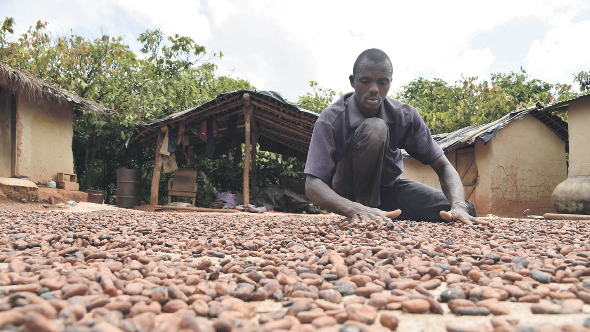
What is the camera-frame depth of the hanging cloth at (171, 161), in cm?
680.1
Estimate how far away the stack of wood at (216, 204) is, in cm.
697.3
